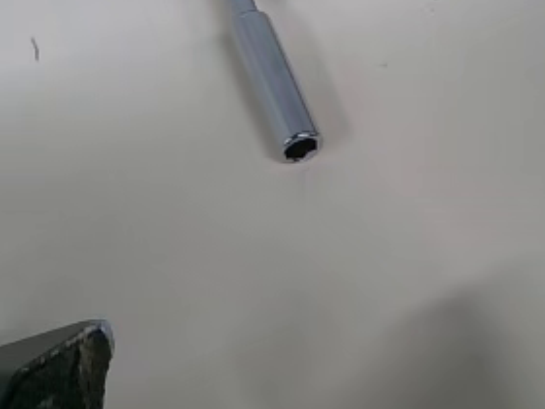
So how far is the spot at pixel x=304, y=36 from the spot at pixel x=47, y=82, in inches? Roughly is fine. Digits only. 2
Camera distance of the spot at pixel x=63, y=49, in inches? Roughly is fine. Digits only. 6
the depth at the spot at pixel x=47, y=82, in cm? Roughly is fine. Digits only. 15
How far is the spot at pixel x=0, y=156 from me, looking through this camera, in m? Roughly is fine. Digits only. 0.14
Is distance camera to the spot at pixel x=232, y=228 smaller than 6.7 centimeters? no
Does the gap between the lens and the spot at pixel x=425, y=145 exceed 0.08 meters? yes
